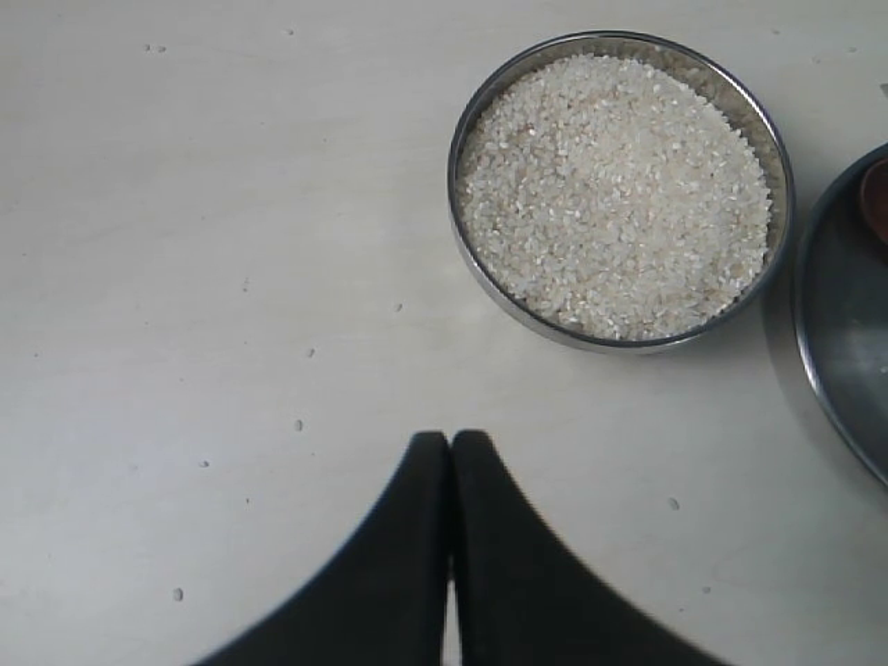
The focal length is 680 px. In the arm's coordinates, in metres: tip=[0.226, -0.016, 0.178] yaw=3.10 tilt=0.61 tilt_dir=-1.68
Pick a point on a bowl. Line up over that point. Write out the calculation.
Bowl: at (476, 265)
Where the gripper would land: (424, 479)
Offset right in the picture ≈ 0.018 m
Offset up in the picture ≈ 0.080 m
Picture right, in the arm's axes = (cos(yaw), sin(yaw)) = (cos(3.10), sin(3.10)) = (-0.999, 0.042)
Picture up, in the arm's axes = (-sin(yaw), cos(yaw)) = (-0.042, -0.999)
Move = offset right * picture right + offset up * picture up = 0.018 * (-0.999, 0.042) + 0.080 * (-0.042, -0.999) = (-0.021, -0.079) m
Target = tip + move = (0.226, -0.016) + (-0.021, -0.079) = (0.205, -0.095) m
Distance to move = sqrt((-0.021)^2 + (-0.079)^2) = 0.082 m
Lined up to begin with (within 0.02 m)? 0.082 >= 0.02, so no
